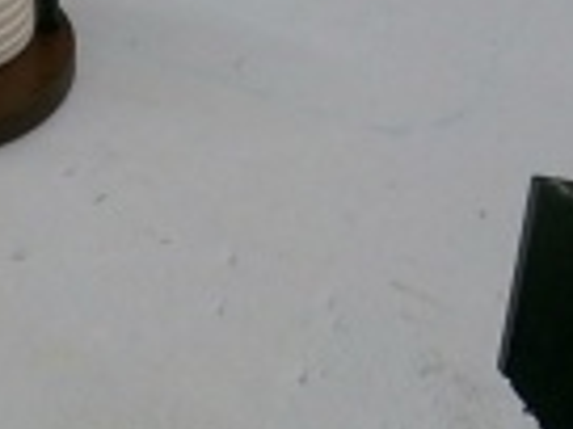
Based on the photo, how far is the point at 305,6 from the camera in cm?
36.1

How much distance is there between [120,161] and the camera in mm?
270

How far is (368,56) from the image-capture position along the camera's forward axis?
0.337 metres

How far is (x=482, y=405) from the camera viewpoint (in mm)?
220

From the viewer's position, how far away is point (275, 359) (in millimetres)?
220

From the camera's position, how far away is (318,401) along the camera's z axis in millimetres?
212

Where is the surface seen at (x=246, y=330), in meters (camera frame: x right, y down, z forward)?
(-0.010, 0.028, 0.225)

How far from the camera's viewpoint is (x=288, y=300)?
23.6 centimetres

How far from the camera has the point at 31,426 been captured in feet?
0.631

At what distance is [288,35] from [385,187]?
8.8cm

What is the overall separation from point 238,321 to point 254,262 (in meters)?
0.022

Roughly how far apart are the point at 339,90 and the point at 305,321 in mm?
109

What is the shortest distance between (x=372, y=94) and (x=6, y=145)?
123mm

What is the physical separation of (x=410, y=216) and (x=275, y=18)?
0.378 feet

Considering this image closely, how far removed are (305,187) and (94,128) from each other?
0.220 ft

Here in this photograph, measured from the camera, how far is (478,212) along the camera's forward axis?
0.906ft

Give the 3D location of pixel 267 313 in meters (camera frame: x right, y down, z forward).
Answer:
(-0.005, 0.025, 0.232)

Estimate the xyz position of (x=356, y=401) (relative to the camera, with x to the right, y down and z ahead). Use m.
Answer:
(0.015, 0.043, 0.214)
